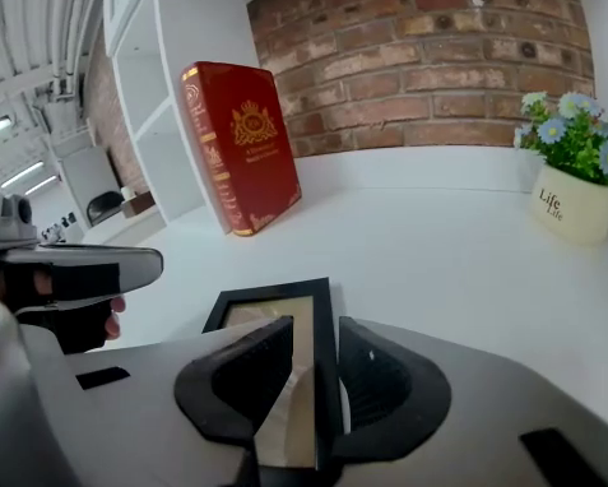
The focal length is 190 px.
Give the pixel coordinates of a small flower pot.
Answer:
(575,188)

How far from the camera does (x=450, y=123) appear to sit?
0.28m

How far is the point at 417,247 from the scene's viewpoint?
191mm

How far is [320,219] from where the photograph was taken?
11.82 inches

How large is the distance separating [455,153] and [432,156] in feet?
0.14

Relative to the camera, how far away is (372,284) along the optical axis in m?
0.17

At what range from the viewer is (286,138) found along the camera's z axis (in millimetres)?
344

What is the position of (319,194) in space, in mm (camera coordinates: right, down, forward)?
(33, -106, 404)

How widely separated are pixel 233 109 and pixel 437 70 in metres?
0.39

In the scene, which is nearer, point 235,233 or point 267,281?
point 267,281

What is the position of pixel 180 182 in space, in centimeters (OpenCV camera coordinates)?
(-35.0, -16.5, 47.4)

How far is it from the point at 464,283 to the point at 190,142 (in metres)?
0.39

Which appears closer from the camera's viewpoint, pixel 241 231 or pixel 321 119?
pixel 241 231

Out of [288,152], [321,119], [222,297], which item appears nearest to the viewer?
[222,297]

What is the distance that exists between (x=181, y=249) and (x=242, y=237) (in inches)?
5.22

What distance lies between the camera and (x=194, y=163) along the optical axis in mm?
268

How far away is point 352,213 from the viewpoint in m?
0.29

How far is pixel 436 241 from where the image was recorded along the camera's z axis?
19.0 cm
